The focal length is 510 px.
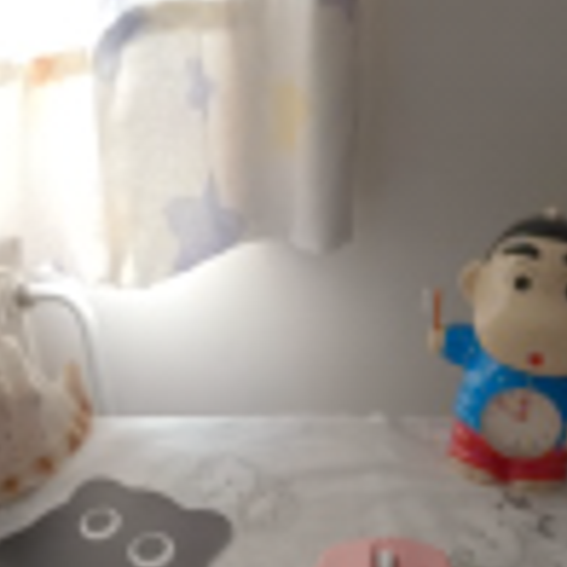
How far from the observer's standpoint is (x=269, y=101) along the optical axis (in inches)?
24.48

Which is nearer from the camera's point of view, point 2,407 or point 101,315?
point 2,407

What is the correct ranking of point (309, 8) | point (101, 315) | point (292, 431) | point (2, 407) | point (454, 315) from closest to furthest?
point (2, 407) → point (292, 431) → point (309, 8) → point (454, 315) → point (101, 315)

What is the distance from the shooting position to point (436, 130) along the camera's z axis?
2.084ft

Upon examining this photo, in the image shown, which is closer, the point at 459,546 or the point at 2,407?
the point at 459,546

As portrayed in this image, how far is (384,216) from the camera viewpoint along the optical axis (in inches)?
26.68

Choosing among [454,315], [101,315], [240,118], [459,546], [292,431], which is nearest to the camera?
[459,546]

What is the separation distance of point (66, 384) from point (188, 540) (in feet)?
0.799

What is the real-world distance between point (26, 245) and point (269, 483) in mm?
498

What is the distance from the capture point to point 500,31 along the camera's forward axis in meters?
0.580

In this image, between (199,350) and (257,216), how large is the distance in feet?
0.743

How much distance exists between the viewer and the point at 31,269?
666 millimetres

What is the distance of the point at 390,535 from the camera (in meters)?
0.333

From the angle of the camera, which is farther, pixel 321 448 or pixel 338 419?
pixel 338 419

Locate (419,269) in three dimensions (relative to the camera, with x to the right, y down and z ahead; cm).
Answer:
(18.6, -2.4, 68.8)

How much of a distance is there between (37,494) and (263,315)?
42.2 cm

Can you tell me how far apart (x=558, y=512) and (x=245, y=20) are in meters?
0.657

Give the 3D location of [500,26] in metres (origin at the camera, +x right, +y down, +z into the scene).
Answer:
(0.261, -0.371, 0.579)

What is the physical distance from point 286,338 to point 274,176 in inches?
9.50

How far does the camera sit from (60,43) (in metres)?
0.538

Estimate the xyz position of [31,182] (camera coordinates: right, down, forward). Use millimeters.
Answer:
(-346, -156, 617)

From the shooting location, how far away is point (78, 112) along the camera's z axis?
0.563m

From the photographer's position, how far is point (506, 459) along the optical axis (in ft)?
1.229
